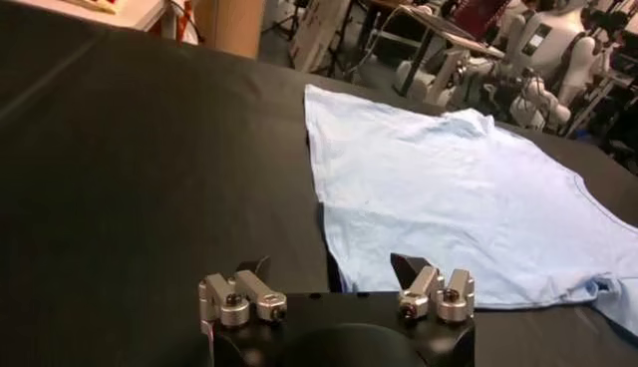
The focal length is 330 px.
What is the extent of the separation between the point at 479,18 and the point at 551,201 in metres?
1.548

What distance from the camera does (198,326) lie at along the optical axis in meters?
0.237

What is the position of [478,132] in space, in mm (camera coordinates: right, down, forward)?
(333, -109, 681)

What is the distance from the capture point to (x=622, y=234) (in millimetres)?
534

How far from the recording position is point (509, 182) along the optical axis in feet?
1.826

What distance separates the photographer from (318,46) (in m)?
2.473

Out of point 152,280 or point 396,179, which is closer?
point 152,280

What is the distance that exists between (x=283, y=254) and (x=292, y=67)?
109.95 inches

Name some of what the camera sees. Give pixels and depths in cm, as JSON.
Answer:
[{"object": "shirt", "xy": [459, 199], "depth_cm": 46.4}]

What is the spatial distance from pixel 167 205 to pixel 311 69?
8.089 feet

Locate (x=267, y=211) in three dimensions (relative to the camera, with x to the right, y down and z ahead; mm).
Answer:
(-54, 29, 343)

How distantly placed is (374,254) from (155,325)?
0.674 feet

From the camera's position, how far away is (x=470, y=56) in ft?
6.775

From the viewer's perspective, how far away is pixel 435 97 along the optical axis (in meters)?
1.911

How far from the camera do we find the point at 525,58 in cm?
183.4

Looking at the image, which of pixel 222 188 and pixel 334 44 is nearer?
pixel 222 188

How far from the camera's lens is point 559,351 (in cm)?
31.6

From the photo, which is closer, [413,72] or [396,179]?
[396,179]
